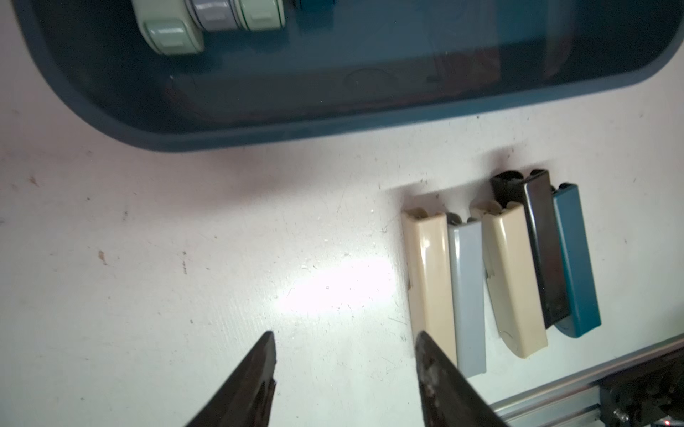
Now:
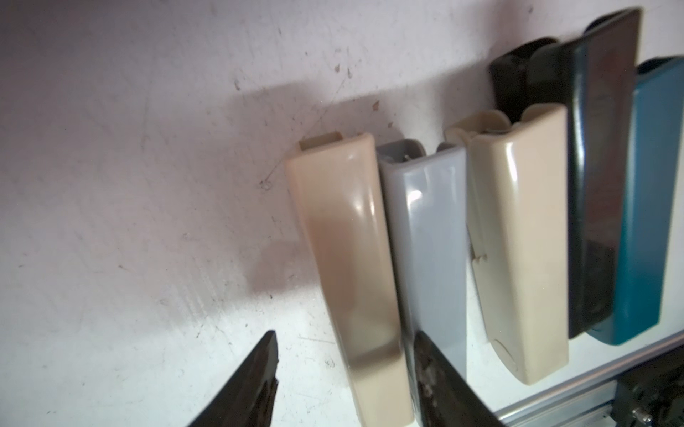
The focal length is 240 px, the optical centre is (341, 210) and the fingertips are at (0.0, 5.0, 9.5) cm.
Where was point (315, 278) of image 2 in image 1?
[401, 283]
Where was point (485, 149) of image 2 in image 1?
[490, 221]
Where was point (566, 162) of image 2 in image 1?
[528, 230]
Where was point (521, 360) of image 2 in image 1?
[519, 343]
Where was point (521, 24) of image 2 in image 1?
[504, 161]
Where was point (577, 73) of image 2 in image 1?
[526, 193]
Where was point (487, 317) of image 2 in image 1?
[497, 316]
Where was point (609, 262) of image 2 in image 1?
[559, 282]
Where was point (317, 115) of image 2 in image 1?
[410, 199]
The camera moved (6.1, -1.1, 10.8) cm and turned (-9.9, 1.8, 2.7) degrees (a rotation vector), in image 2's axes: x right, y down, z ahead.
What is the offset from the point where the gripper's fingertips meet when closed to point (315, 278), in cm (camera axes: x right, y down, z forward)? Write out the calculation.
Same point in image 1: (401, 283)
Lens distortion: small
With the camera's turn undone = (401, 283) rotated by (9.9, -1.8, -2.7) degrees = (393, 237)
Disparity in x = 393 - 315 = 78 px
Pixels from centre = 393 - 341 = 52 px
Depth = (focal length * move right - pixels from centre * move ahead) / disparity = (240 * 6.1 - 52 * 10.8) / 78 = (1464 - 561.6) / 78 = 902.4 / 78 = 11.6 cm
Right of the camera: about -1.3 cm
Down from the camera: about 3.1 cm
From the fingertips = (right, down, depth) - fingertips = (-1.3, 3.1, 11.6) - (0.0, 5.0, 9.5) = (-1.3, -1.9, 2.1) cm
Would the fingertips close on that exact spot? no
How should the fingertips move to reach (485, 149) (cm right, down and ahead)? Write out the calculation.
Same point in image 1: (490, 221)
Lens distortion: small, but non-square pixels can throw off triangulation
Depth by eye: about 8.2 cm
Right of the camera = (x - centre x) * depth / focal length = (485 - 341) * 8.2 / 240 = 4.9 cm
Down from the camera = (y - centre y) * depth / focal length = (149 - 210) * 8.2 / 240 = -2.1 cm
From the fingertips = (right, down, depth) - fingertips = (4.9, -2.1, 8.2) - (0.0, 5.0, 9.5) = (4.9, -7.1, -1.3) cm
Would the fingertips close on that exact spot? no
